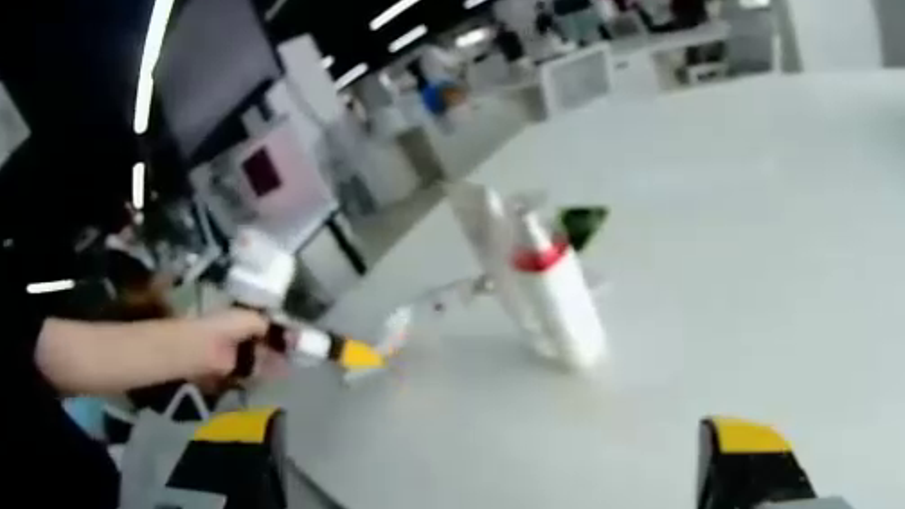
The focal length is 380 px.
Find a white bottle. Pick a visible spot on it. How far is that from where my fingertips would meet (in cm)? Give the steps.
Where the fingertips would meet: pixel (521, 400), depth ≈ 12.8 cm
White bottle: pixel (546, 265), depth ≈ 27.5 cm
Forward = object depth - fingertip depth = 27.5 - 12.8 = 14.7 cm
Right of the fingertips ≈ 2.9 cm
Down from the fingertips ≈ -4.0 cm
Distance = √(forward² + right² + down²) = √(14.7² + 2.9² + (-4.0)²) = 15.5 cm
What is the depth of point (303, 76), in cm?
394.1
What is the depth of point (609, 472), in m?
0.232
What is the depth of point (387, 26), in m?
4.965
